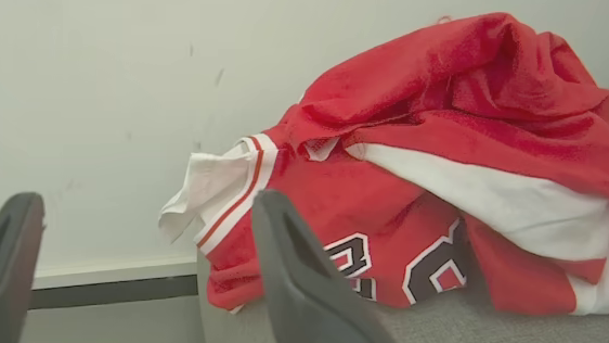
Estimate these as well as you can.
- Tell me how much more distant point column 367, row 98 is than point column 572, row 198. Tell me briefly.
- 1.9 inches.
